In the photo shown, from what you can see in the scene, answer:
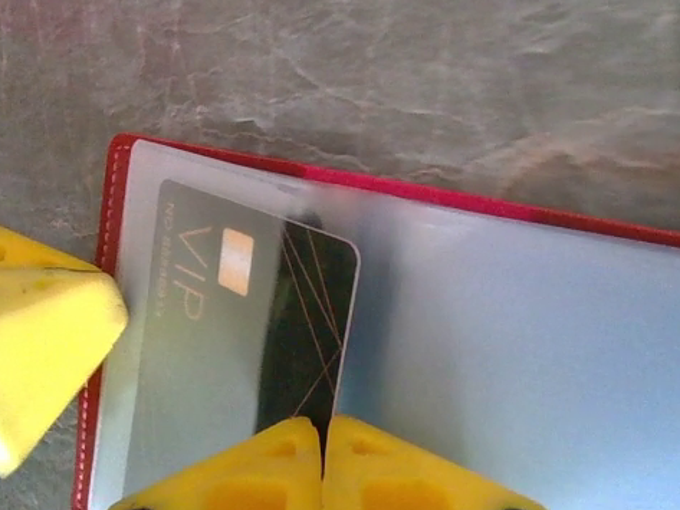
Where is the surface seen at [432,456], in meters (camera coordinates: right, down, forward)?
(0.013, 0.027, 0.078)

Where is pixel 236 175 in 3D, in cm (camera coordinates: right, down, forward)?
(-2.0, -1.5, 10.6)

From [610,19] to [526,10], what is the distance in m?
0.01

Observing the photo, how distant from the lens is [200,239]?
0.366 ft

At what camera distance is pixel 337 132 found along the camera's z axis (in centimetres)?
10.5

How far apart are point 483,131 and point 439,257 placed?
0.02 meters

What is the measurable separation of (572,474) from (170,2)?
12.4 cm

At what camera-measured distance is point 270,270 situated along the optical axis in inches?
3.95

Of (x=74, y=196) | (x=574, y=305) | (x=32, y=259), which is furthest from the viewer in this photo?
(x=74, y=196)

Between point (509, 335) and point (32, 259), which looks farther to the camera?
point (32, 259)

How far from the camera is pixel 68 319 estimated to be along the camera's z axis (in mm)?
112

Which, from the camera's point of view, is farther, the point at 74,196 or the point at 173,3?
the point at 74,196

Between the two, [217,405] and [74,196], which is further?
[74,196]

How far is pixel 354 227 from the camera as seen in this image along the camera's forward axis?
0.316 ft

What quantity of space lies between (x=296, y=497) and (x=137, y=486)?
79 mm

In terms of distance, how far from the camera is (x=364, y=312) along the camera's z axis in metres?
0.10

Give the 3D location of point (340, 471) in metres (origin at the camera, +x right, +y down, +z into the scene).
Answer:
(0.000, 0.028, 0.073)

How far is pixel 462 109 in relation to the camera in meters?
0.09

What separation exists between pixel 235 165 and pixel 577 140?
2.38 inches

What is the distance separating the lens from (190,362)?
11.5 cm

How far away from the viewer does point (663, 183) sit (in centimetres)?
7.7

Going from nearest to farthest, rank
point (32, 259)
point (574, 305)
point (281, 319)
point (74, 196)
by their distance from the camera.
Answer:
point (574, 305), point (281, 319), point (32, 259), point (74, 196)
